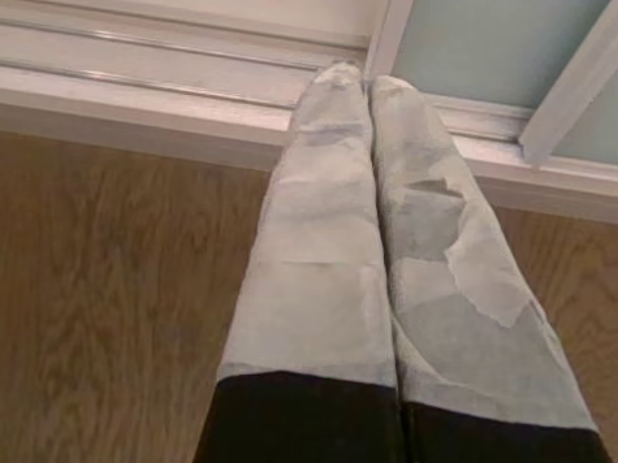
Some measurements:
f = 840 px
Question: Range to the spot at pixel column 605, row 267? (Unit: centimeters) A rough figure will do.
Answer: It's 79 cm away.

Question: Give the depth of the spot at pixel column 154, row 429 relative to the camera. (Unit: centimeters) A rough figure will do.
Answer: Maybe 71 cm.

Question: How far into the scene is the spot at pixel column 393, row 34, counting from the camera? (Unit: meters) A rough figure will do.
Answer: About 0.63 m from the camera.

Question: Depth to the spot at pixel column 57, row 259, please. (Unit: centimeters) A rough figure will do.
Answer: Maybe 74 cm.

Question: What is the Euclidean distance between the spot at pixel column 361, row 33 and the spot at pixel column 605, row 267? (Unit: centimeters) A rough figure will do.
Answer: Around 32 cm.

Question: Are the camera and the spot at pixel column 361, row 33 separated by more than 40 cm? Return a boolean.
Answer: true

